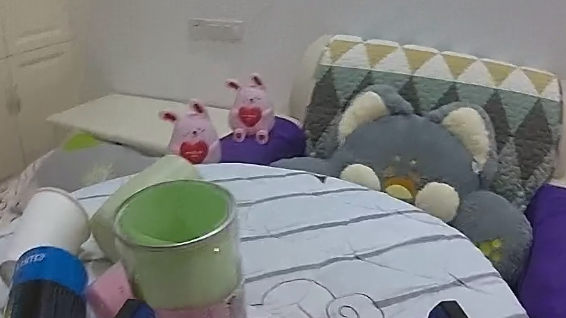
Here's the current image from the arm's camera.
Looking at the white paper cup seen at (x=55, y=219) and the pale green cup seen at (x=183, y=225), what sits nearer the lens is the pale green cup.
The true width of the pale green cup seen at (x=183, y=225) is 0.062 m.
